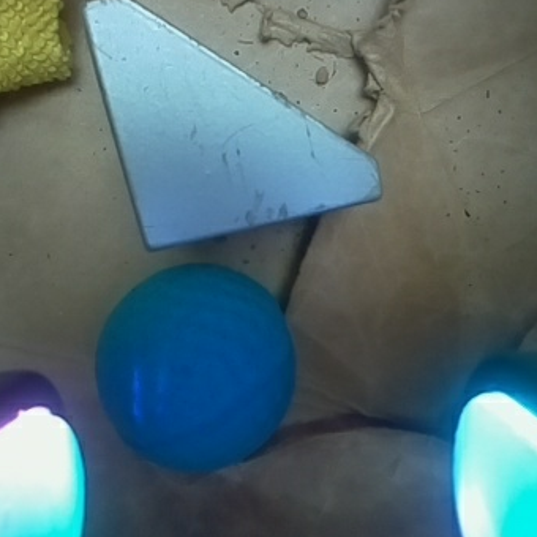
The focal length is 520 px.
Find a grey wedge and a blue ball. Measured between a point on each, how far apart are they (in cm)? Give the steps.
Grey wedge: at (218, 127), depth: about 8.9 cm
Blue ball: at (196, 370), depth: about 9.7 cm
Gap across the image: about 4.4 cm
Depth gap = 9.7 - 8.9 = 0.8 cm
Distance = sqrt(gap across the image^2 + depth gap^2) = sqrt(4.4^2 + 0.8^2) = 4.5 cm
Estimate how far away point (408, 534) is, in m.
0.120
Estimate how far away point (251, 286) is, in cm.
11.0
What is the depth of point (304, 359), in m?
0.120
